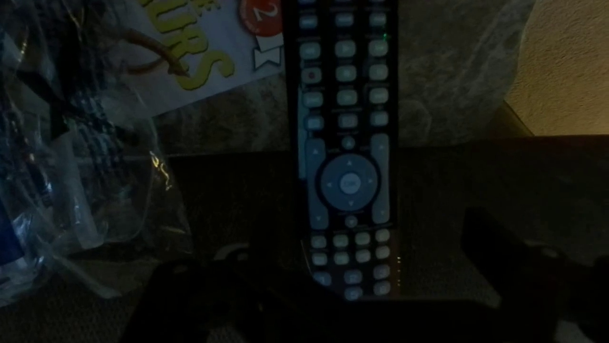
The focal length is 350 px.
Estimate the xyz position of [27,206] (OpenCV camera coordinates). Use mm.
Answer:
(-124, 15, 154)

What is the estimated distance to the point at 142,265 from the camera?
184 mm

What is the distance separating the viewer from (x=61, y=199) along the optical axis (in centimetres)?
15.6

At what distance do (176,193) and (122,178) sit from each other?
0.028 m

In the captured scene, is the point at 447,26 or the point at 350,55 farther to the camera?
the point at 447,26

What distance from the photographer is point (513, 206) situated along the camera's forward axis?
236 mm

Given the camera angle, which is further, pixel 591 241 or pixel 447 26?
pixel 591 241

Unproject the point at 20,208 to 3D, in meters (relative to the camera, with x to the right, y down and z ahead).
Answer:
(-0.128, 0.016, 0.156)

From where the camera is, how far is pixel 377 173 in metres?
0.152

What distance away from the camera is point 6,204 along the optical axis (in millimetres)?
157

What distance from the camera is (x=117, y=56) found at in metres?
0.165

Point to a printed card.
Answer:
(209, 57)

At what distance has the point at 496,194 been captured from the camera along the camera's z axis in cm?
24.1

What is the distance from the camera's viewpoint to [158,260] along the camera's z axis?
19.0 centimetres

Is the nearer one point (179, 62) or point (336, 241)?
point (336, 241)

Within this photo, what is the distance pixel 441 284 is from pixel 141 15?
21.9 centimetres

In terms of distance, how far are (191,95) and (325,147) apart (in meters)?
0.100

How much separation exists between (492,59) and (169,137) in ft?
0.685
